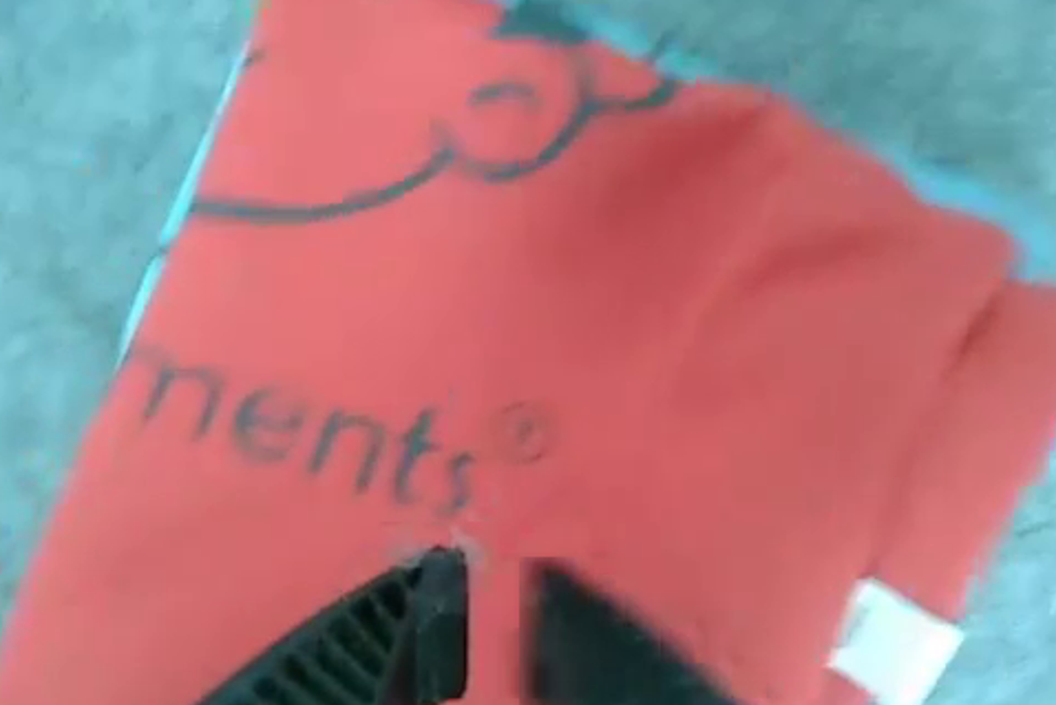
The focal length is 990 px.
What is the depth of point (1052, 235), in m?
0.219
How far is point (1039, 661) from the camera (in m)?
0.240
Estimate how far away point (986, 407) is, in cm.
18.5
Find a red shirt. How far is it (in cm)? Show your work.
Location: (655, 325)
Opposite edges: (115, 382), (827, 668)
Span in pixels = sqrt((827 - 115)^2 + (668 - 382)^2) = 767 px
True span ≈ 14.0 cm
Depth = focal length * true span / span in pixels = 990 * 14.0 / 767 = 18.1 cm
